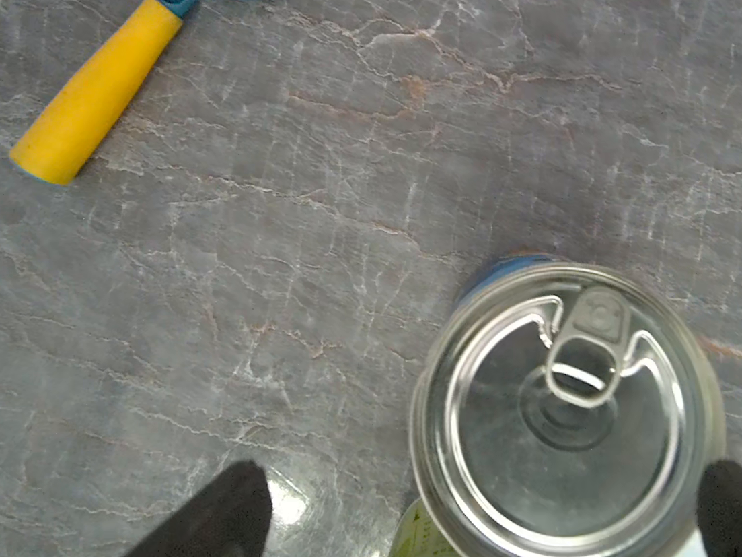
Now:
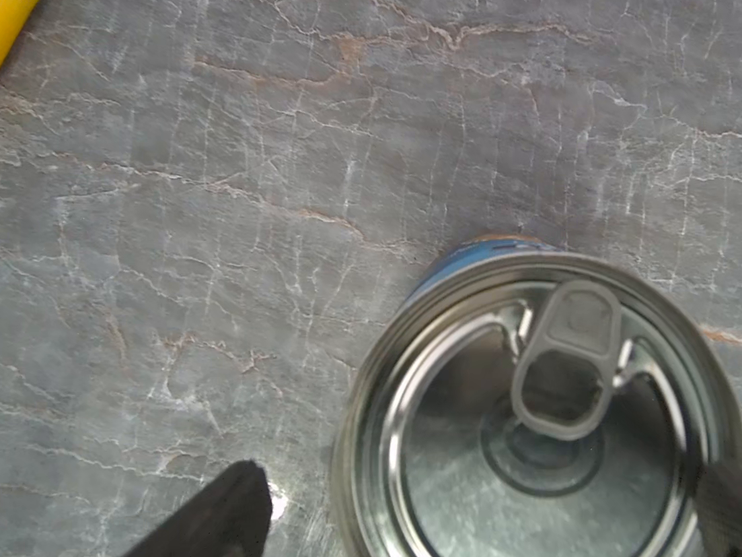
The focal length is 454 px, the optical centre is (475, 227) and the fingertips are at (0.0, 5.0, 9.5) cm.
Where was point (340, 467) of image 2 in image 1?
[415, 417]
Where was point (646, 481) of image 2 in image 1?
[647, 445]
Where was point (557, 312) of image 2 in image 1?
[581, 310]
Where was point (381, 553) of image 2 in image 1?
[442, 483]
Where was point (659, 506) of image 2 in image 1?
[656, 465]
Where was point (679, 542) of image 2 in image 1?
[671, 494]
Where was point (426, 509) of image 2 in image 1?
[476, 453]
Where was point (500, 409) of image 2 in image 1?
[535, 380]
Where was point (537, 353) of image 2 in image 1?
[565, 340]
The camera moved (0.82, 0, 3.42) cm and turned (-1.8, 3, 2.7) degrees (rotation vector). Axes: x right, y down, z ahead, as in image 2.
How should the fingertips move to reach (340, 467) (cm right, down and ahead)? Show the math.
Same point in image 1: (415, 417)
Lens distortion: small
Without the rotation = (415, 417) rotated by (1.8, -3, -2.7) degrees = (400, 405)
Disparity in y = 405 - 467 = -62 px
Pixels from centre = 405 - 227 = 178 px
Depth = (focal length * move down - pixels from centre * move ahead) / disparity = (454 * 0 - 178 * 3.42) / (-62) = (0 - 608.76) / (-62) = -608.76 / (-62) = 9.8 cm
Right of the camera ~ -2.9 cm
Down from the camera ~ 4.8 cm
Offset = (right, down, depth) - fingertips = (-2.9, 4.8, 9.8) - (0.0, 5.0, 9.5) = (-2.9, -0.2, 0.3) cm
Would closing now pinch that exact spot? maybe
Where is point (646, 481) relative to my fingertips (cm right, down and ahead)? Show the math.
Same point in image 1: (647, 445)
Lens distortion: small
Without the rotation = (647, 445) rotated by (1.8, -3, -2.7) degrees = (627, 416)
Disparity in y = 416 - 481 = -65 px
Pixels from centre = 416 - 227 = 189 px
Depth = (focal length * move down - pixels from centre * move ahead) / disparity = (454 * 0 - 189 * 3.42) / (-65) = (0 - 646.38) / (-65) = -646.38 / (-65) = 9.9 cm
Right of the camera ~ 3.8 cm
Down from the camera ~ 5.2 cm
Offset = (right, down, depth) - fingertips = (3.8, 5.2, 9.9) - (0.0, 5.0, 9.5) = (3.8, 0.2, 0.4) cm
Would closing now pinch that exact spot? maybe
